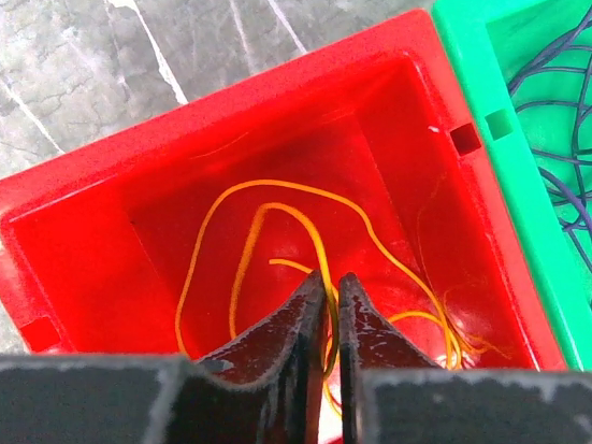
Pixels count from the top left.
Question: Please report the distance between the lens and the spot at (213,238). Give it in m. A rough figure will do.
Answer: approximately 0.19 metres

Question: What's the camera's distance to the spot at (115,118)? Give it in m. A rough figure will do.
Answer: approximately 0.19 metres

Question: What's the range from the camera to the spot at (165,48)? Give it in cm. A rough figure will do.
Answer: approximately 19 centimetres

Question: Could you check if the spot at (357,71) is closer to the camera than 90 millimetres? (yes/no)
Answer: no

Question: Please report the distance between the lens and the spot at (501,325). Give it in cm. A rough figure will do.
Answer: approximately 13 centimetres

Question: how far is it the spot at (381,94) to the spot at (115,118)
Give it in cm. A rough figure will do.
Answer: approximately 10 centimetres

